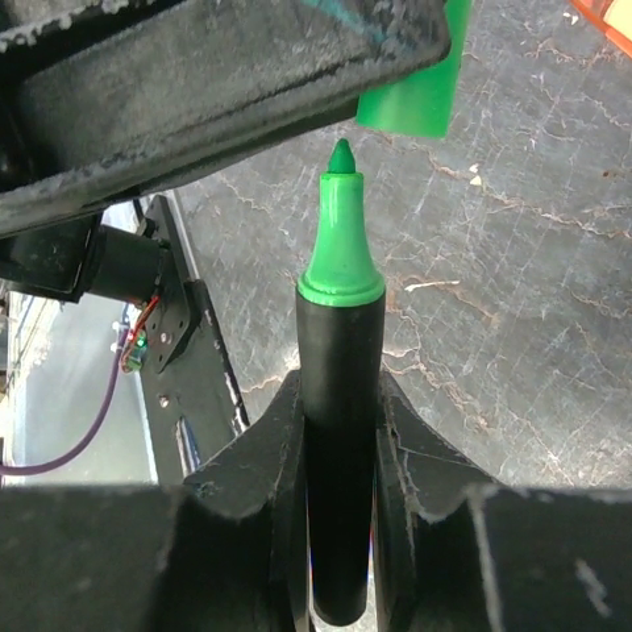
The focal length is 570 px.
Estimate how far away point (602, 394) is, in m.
0.20
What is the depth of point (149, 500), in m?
0.04
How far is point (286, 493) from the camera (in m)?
0.08
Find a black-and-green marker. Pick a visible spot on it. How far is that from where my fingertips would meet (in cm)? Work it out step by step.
Where the fingertips would meet: at (344, 382), depth ≈ 15.0 cm
Black-and-green marker: at (339, 308), depth ≈ 9.7 cm
Forward = object depth - fingertip depth = 9.7 - 15.0 = -5.3 cm
Right of the fingertips ≈ 0.0 cm
Down from the fingertips ≈ -1.8 cm
Total distance = √(forward² + right² + down²) = √((-5.3)² + 0.0² + (-1.8)²) = 5.6 cm
